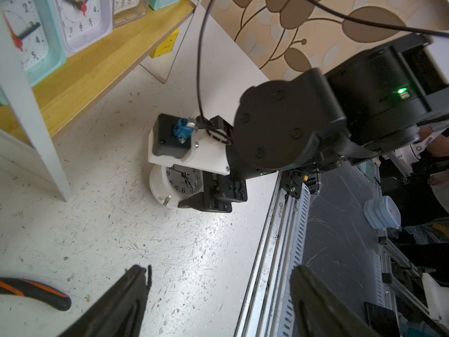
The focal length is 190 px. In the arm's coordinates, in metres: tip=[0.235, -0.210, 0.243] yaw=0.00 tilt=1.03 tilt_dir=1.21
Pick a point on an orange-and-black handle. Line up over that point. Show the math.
Orange-and-black handle: pixel (9, 287)
Going straight down, the gripper lands at: (140, 269)
Gap right in the picture ≈ -0.131 m
Gap up in the picture ≈ -0.014 m
Picture right, in the arm's axes = (cos(yaw), sin(yaw)) = (cos(0.00), sin(0.00)) = (1.000, 0.000)
Picture up, in the arm's axes = (-sin(yaw), cos(yaw)) = (0.000, 1.000)
Move = gap right × picture right + gap up × picture up = -0.131 × (1.000, 0.000) + (-0.014) × (0.000, 1.000) = (-0.131, -0.014) m
Target = tip + move = (0.235, -0.210) + (-0.131, -0.014) = (0.104, -0.224) m
Distance to move = √((-0.131)² + (-0.014)²) = 0.132 m
Lined up before moving (within 0.02 m)? 0.132 ≥ 0.02, so no
